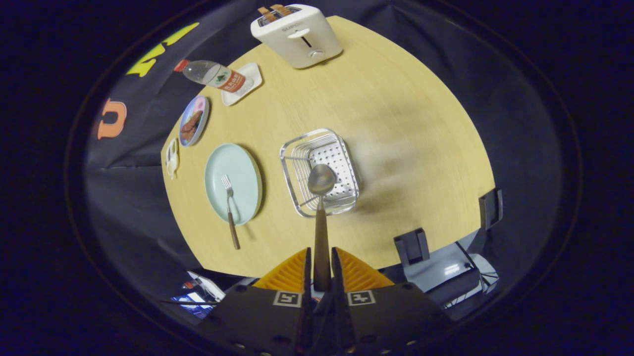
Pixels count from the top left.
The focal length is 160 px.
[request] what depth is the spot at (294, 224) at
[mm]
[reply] approx. 286 mm
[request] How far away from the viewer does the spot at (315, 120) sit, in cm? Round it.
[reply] approx. 26 cm
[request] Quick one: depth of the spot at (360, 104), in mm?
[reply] approx. 235 mm
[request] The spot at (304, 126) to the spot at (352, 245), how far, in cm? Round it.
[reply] approx. 26 cm
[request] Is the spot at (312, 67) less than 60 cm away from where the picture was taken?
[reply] yes
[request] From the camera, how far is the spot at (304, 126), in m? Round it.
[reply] approx. 0.27 m
